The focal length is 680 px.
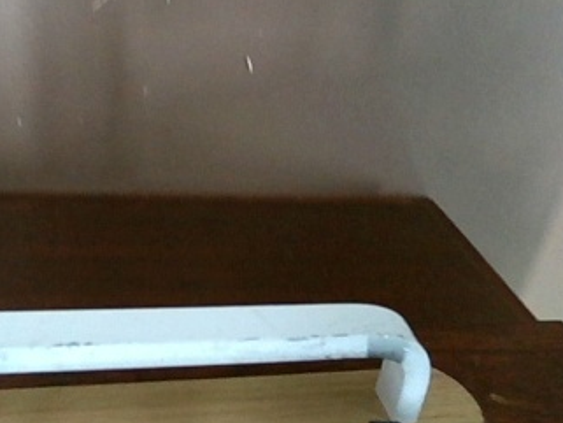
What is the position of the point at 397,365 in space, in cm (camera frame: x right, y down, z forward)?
(2.9, 3.9, 18.0)

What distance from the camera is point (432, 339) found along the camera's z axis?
0.808ft

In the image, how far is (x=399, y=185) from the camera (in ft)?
1.11

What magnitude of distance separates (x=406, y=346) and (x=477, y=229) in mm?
208

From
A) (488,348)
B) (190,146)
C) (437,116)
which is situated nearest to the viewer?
(488,348)

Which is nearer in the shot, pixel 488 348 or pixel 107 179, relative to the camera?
pixel 488 348

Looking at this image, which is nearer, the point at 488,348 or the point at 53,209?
the point at 488,348

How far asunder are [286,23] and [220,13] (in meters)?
0.03

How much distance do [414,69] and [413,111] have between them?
0.02 m

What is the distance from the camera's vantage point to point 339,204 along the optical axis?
0.33 m

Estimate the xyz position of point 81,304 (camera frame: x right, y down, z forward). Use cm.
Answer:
(-6.8, 3.1, 22.6)

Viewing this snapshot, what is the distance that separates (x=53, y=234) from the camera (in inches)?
10.31

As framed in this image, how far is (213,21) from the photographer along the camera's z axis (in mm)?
270

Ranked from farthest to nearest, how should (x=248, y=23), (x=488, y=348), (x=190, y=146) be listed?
(x=190, y=146) → (x=248, y=23) → (x=488, y=348)

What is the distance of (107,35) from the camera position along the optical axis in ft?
0.86

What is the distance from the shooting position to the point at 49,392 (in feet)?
0.58

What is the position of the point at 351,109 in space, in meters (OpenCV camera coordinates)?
(0.031, -0.046, 0.309)

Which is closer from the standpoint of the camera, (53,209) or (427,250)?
(53,209)

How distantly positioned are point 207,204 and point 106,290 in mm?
81

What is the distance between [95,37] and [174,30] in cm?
3.2

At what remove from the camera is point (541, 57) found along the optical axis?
322 mm

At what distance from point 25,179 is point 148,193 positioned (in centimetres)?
5.4

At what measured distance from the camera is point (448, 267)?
0.29 metres
